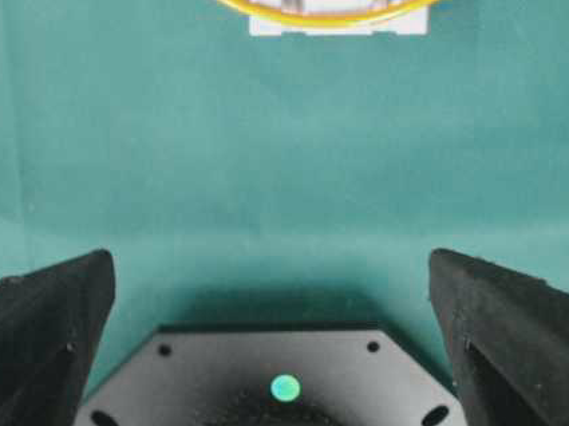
Question: What's the range from the camera to the spot at pixel (x=202, y=36)? Reply in plain English.
Answer: Approximately 33.6 cm.

Question: Can you tell how far the rubber at (x=320, y=23) is from the camera? Reply in plain English.
Answer: Roughly 30.5 cm from the viewpoint.

Question: Is the distance from the camera to the spot at pixel (x=63, y=48) smaller than the distance from the camera to the spot at pixel (x=380, y=387)? (yes/no)
Answer: Yes.

